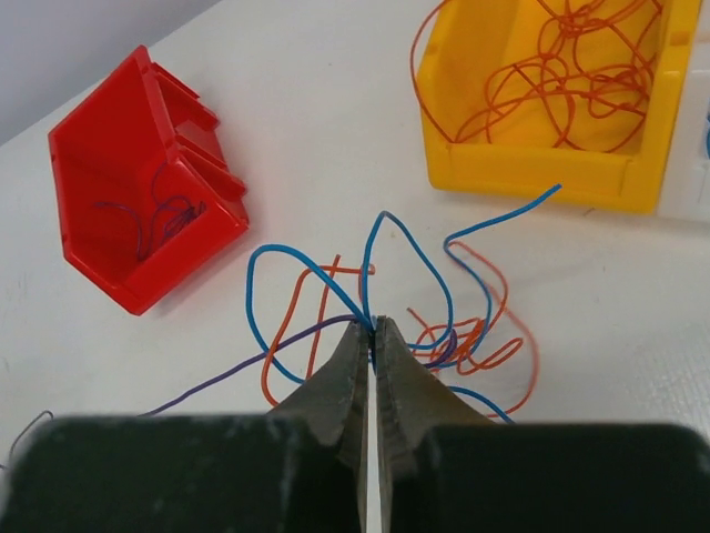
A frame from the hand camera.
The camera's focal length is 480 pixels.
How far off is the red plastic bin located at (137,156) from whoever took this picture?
45 cm
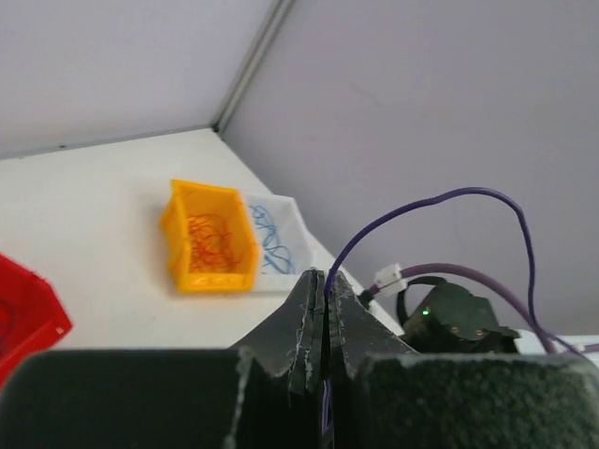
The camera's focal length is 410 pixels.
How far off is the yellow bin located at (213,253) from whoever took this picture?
68 cm
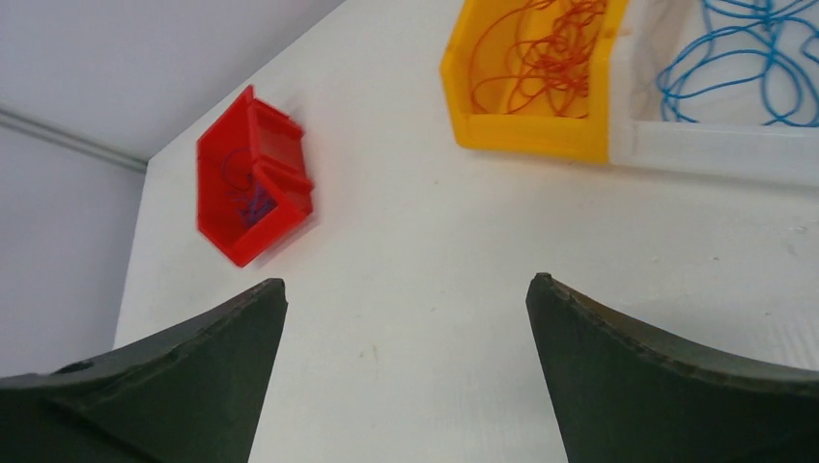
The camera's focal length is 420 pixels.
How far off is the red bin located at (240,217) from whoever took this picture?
51 cm
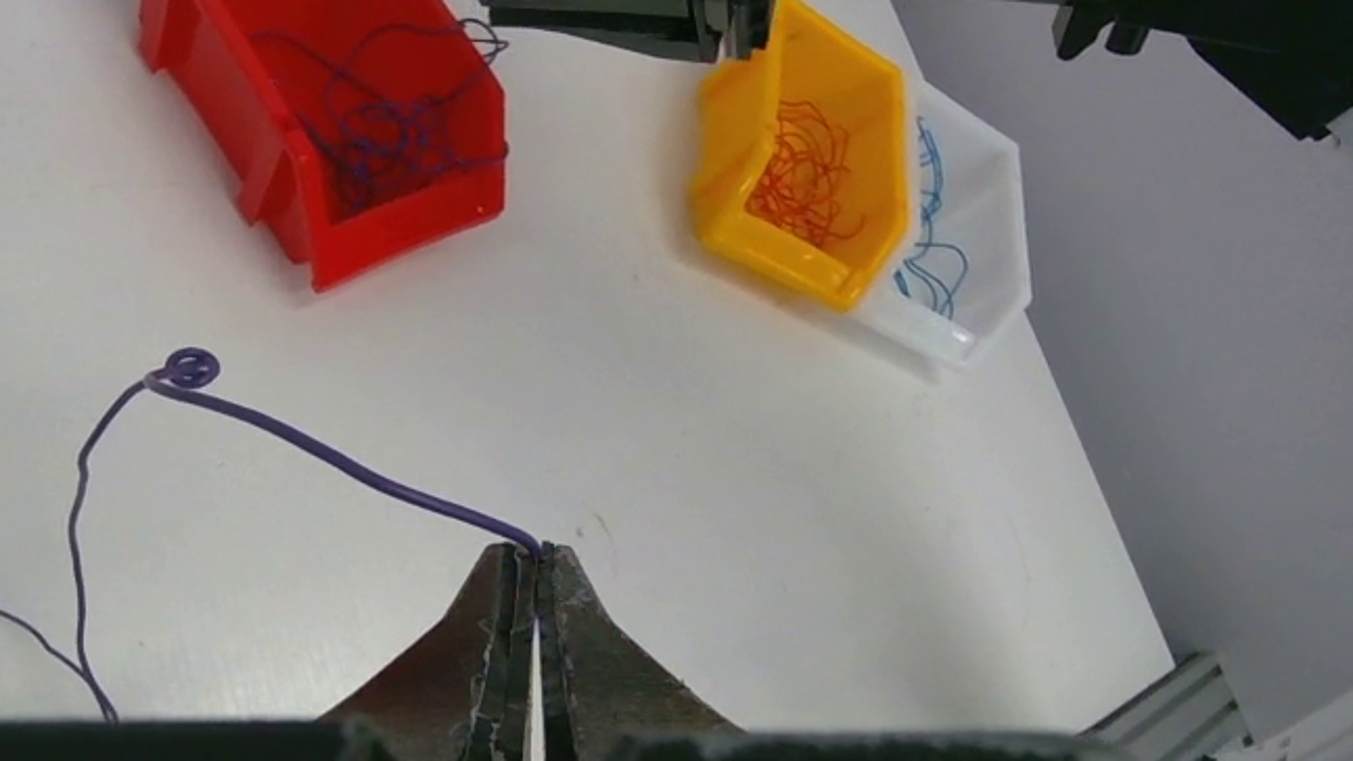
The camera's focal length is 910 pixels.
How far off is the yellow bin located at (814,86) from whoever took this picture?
64 cm
